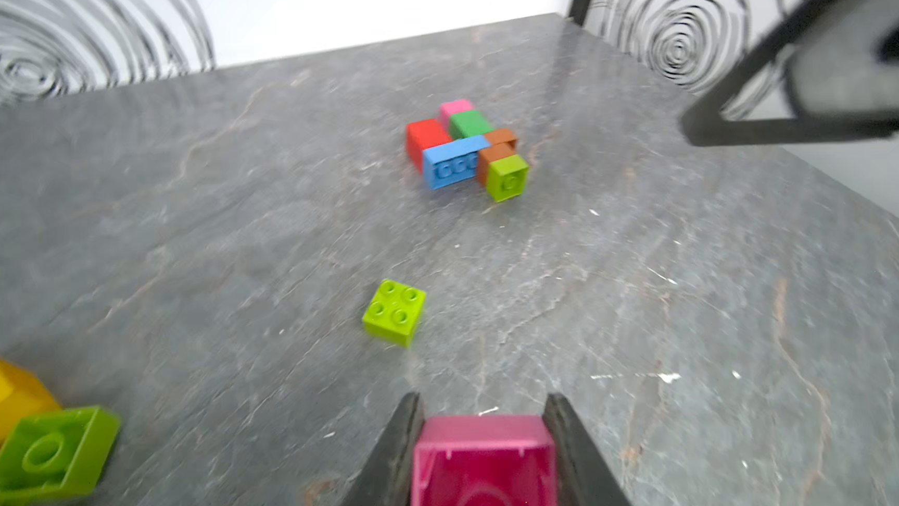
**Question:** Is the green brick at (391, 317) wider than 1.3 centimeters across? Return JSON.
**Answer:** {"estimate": true}

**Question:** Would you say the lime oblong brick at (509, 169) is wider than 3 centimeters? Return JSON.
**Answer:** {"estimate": true}

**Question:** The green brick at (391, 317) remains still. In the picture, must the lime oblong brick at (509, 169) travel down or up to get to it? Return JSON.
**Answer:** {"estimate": "down"}

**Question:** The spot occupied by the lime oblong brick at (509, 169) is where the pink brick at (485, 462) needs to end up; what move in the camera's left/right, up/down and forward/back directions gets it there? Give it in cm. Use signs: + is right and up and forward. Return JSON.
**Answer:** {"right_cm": 2.3, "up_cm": 9.7, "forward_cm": 24.2}

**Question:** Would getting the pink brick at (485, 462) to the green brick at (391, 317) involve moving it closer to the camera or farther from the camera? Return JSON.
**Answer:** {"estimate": "farther"}

